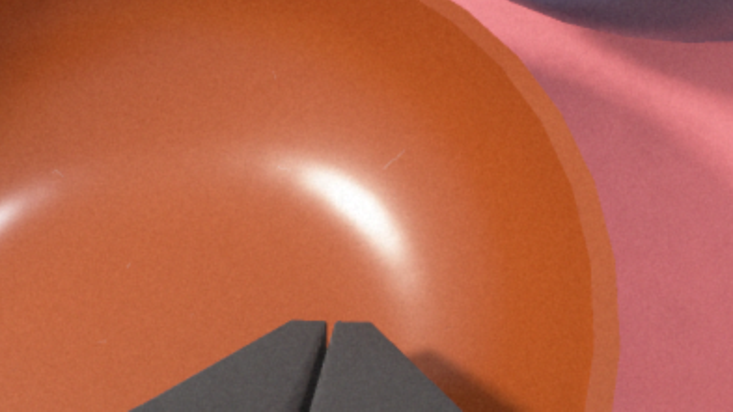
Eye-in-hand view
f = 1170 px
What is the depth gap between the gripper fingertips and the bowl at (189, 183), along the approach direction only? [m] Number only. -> 0.031
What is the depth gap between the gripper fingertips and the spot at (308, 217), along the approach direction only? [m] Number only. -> 0.024
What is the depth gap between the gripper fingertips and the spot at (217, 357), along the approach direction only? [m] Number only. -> 0.009
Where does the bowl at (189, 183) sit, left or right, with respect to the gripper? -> left
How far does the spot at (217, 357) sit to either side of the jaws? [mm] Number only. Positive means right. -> -17
